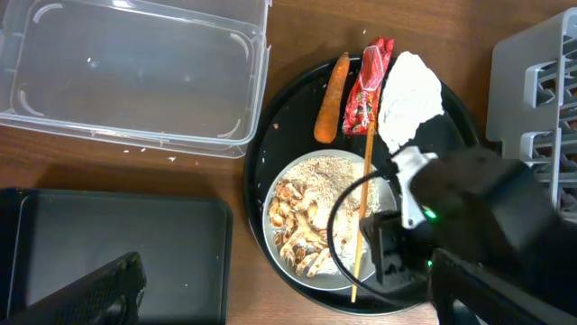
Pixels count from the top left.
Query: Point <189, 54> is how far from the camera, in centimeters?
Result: 40.0 centimeters
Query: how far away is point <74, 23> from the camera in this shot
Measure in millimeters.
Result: 379 millimeters
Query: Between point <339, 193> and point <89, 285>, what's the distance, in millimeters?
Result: 357 millimeters
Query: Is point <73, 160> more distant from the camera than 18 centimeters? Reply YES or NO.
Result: YES
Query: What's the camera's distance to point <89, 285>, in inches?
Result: 2.8 inches
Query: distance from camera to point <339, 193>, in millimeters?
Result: 407 millimeters
